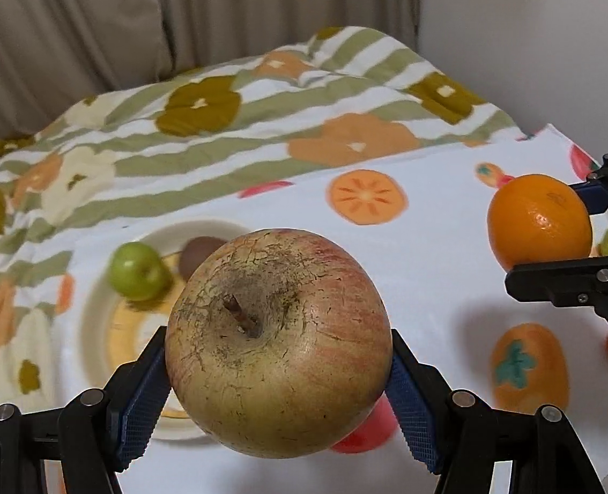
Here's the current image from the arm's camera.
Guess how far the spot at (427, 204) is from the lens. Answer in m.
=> 0.325m
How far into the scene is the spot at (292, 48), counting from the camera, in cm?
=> 105.2cm
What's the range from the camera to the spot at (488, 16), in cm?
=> 75.3cm
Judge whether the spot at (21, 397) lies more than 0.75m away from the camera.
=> no
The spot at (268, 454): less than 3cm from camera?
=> no
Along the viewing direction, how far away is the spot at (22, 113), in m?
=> 0.907m
